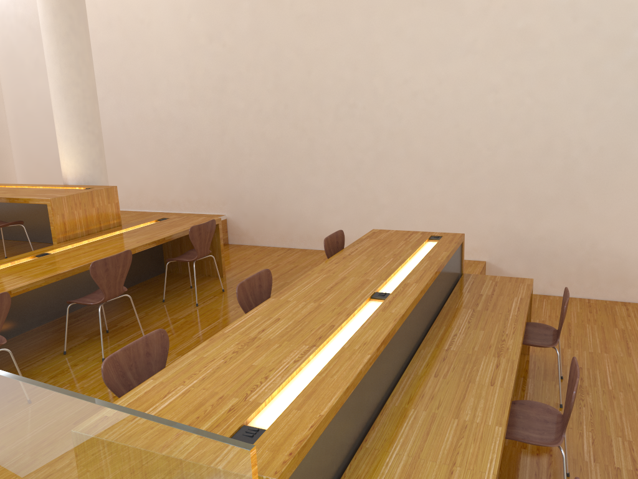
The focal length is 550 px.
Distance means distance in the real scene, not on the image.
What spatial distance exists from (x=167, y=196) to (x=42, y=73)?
8.35ft

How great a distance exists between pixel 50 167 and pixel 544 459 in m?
7.44

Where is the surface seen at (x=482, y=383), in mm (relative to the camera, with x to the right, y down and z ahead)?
(784, 691, 2647)

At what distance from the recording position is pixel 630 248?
17.0 ft

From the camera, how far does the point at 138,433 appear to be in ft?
5.22

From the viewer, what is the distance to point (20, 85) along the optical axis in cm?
784

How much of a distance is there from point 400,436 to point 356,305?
2.58ft

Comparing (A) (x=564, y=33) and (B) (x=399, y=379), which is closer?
(B) (x=399, y=379)

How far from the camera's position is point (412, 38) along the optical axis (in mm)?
5554

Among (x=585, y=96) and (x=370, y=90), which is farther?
(x=370, y=90)

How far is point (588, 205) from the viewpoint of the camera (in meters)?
5.25

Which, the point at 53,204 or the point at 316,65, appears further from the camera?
the point at 316,65

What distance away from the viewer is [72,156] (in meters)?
5.41

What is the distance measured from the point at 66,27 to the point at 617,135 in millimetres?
5179

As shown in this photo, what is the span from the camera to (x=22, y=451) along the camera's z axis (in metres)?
1.91

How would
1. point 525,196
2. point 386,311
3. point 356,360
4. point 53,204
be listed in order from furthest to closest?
point 525,196
point 53,204
point 386,311
point 356,360

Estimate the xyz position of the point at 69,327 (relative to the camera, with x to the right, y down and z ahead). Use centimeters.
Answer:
(-198, 70, 439)

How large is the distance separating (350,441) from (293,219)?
4561 millimetres

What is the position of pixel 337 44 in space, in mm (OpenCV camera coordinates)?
(195, -2070, 5873)

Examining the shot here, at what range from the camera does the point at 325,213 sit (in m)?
6.38

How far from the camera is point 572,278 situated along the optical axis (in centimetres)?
546

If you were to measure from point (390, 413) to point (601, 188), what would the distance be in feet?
12.5

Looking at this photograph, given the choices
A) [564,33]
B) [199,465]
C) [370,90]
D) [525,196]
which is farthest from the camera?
[370,90]
